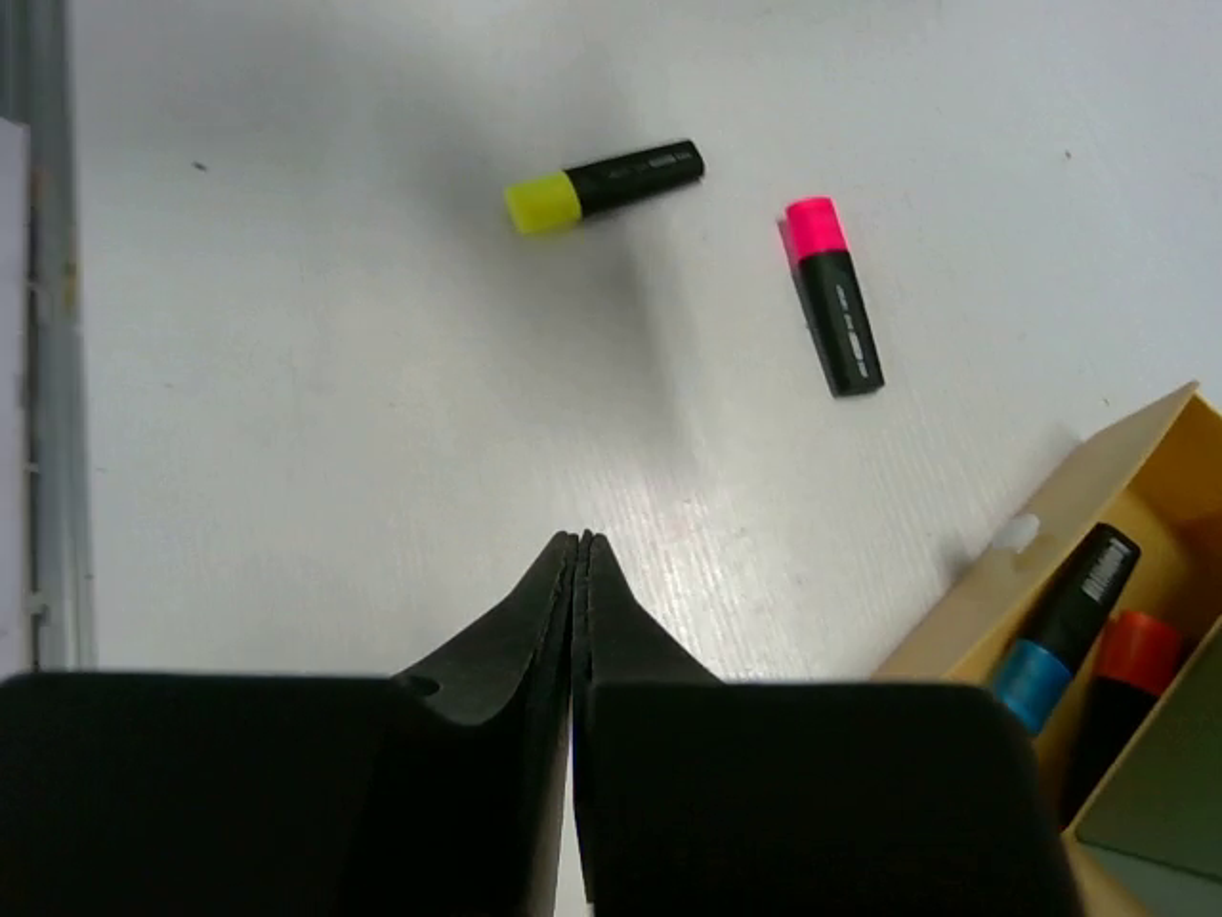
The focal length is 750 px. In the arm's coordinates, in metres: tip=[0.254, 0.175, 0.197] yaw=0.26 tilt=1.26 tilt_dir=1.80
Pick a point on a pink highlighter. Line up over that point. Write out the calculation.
Pink highlighter: pixel (825, 276)
Going straight down, the gripper lands at: (557, 661)
Offset right in the picture: about 0.127 m
Offset up in the picture: about 0.185 m
Picture right, in the arm's axes = (cos(yaw), sin(yaw)) = (cos(0.26), sin(0.26)) = (0.966, 0.257)
Picture up, in the arm's axes = (-sin(yaw), cos(yaw)) = (-0.257, 0.966)
Move = offset right * picture right + offset up * picture up = 0.127 * (0.966, 0.257) + 0.185 * (-0.257, 0.966) = (0.075, 0.211) m
Goal = tip + move = (0.254, 0.175) + (0.075, 0.211) = (0.329, 0.386) m
Distance to move = sqrt(0.075^2 + 0.211^2) = 0.224 m
Lined up before moving (within 0.02 m)? 0.224 >= 0.02, so no
